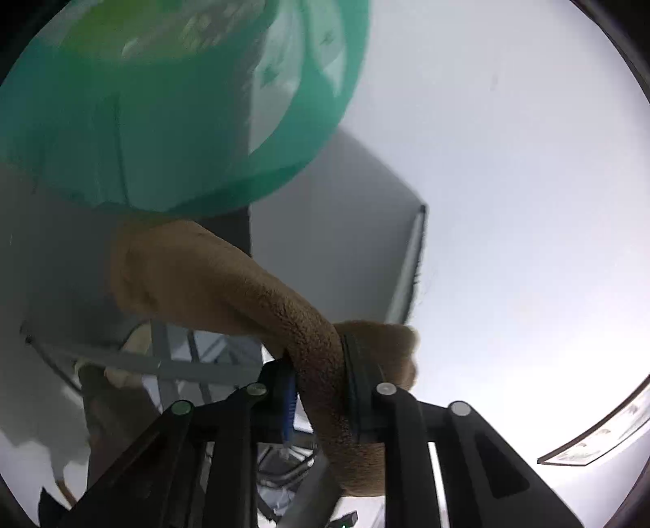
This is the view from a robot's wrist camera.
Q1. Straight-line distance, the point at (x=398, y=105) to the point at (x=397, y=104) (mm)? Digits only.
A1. 2

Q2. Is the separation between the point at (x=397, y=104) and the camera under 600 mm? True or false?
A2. true

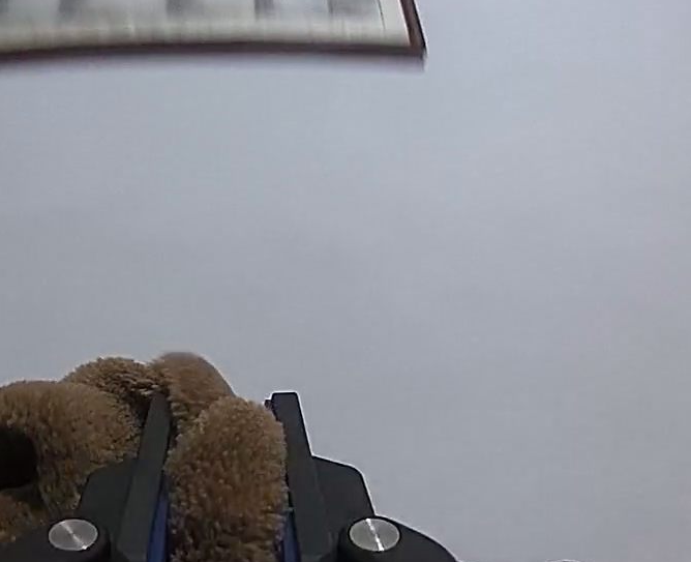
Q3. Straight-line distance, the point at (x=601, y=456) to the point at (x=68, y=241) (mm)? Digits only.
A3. 783

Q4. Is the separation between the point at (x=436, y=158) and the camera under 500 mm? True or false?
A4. false

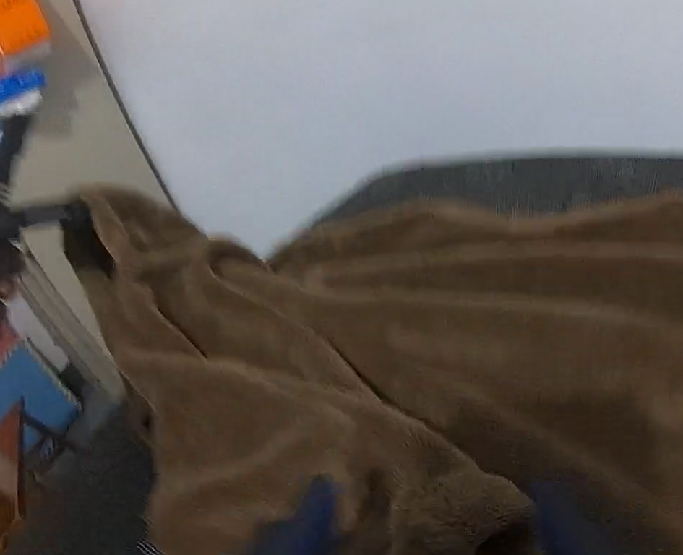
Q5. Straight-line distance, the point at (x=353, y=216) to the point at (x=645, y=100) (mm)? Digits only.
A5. 425

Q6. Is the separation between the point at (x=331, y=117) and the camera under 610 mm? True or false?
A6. false

